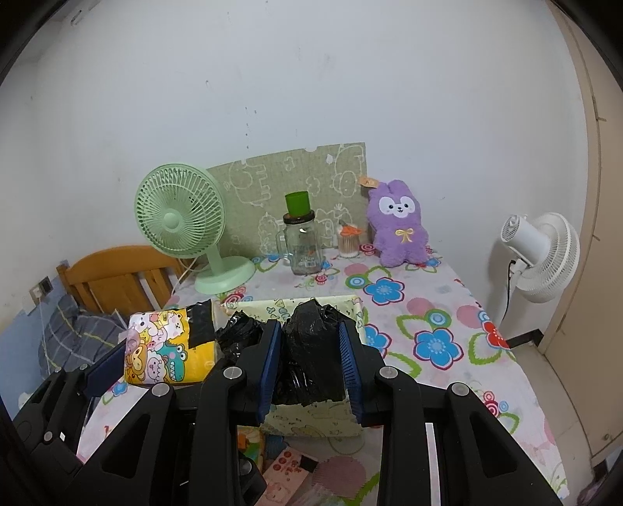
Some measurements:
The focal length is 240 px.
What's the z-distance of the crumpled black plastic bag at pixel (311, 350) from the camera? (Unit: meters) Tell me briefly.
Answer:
Roughly 0.112 metres from the viewpoint.
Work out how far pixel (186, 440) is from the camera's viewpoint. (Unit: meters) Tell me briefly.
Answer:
0.059 metres.
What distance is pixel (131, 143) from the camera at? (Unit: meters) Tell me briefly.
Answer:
The camera is 0.533 metres from pixel (131, 143).
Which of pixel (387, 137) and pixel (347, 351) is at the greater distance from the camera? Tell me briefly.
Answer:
That's pixel (387, 137).
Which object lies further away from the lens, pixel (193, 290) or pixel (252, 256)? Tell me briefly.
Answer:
Pixel (252, 256), it's more distant.
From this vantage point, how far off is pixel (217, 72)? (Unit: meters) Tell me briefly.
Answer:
Depth: 0.451 metres.
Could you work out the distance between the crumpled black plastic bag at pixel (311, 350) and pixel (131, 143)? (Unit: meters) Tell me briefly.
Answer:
Estimated: 0.834 metres.
